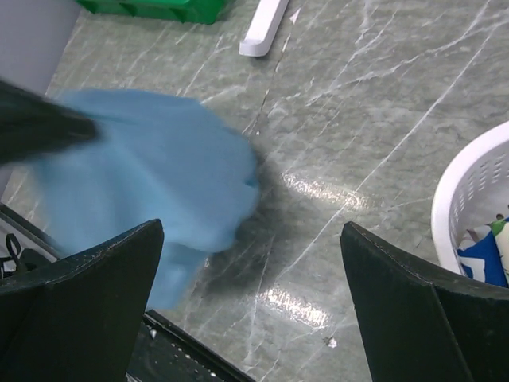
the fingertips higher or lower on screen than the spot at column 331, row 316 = higher
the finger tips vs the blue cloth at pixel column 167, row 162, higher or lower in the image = lower
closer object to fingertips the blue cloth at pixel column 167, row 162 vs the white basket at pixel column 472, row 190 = blue cloth
